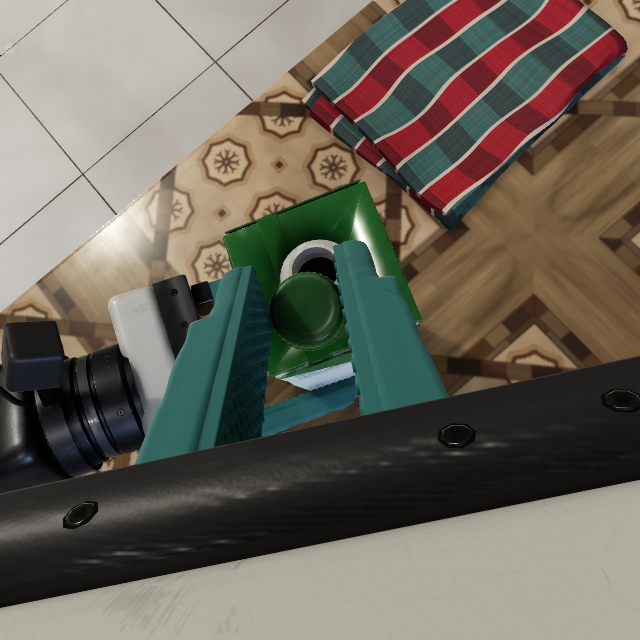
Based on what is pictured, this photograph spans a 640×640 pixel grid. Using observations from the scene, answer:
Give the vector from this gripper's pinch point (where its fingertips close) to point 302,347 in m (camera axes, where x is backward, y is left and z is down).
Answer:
(-0.002, 0.000, 0.021)

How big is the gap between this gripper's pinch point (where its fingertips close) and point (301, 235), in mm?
50

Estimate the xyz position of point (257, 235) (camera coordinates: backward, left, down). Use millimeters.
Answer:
(-231, 27, -36)

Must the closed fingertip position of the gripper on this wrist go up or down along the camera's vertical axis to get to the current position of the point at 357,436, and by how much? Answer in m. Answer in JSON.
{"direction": "down", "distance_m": 0.027}

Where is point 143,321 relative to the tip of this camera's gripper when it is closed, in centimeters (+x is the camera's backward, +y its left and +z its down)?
(-12.3, 9.5, 1.2)

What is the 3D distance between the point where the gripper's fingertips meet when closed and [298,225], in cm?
5.3

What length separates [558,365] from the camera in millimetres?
421

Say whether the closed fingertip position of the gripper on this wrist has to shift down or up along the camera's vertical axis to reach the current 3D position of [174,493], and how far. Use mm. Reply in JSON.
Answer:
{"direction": "down", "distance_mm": 34}

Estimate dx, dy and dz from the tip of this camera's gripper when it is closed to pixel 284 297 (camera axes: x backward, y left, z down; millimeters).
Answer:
(0, 6, 4)

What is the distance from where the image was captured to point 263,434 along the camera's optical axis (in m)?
0.312

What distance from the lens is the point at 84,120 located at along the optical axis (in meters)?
1.260

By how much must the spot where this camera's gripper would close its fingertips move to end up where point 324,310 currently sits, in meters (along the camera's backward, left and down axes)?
(0.002, -0.008, 0.008)

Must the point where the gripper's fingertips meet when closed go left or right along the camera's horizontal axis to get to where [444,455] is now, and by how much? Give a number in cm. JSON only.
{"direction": "right", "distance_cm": 2.2}

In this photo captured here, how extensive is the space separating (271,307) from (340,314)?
2.4 centimetres

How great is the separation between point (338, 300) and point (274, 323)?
0.023 metres

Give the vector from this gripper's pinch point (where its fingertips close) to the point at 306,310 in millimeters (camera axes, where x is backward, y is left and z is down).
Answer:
(1, -2, 8)

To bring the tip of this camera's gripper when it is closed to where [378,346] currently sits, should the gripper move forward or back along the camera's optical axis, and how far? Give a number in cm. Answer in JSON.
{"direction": "back", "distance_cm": 7.3}

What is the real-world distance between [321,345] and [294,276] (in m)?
0.026

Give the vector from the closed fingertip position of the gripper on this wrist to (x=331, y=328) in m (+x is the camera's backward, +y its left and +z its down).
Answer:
(0.004, -0.010, 0.014)

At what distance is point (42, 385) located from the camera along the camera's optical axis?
246 mm
